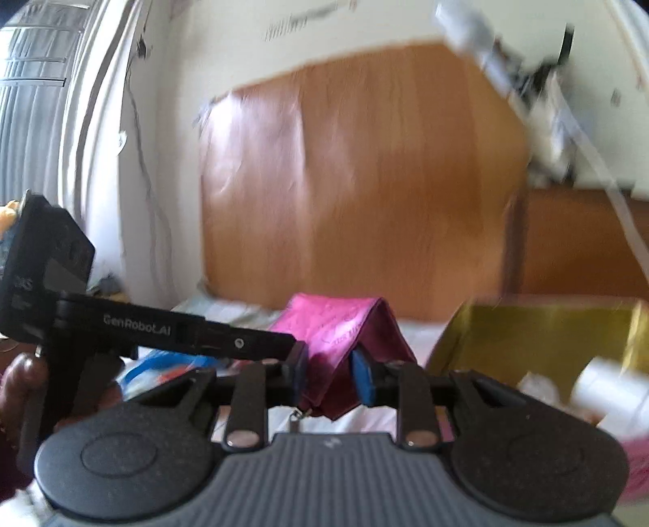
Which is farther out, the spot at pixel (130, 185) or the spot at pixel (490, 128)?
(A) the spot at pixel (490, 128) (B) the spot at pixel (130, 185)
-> B
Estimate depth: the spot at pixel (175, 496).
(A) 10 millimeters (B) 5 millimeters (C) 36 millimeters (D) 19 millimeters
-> C
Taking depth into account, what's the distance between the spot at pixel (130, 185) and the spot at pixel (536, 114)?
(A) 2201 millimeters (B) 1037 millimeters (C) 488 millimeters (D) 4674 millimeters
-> B
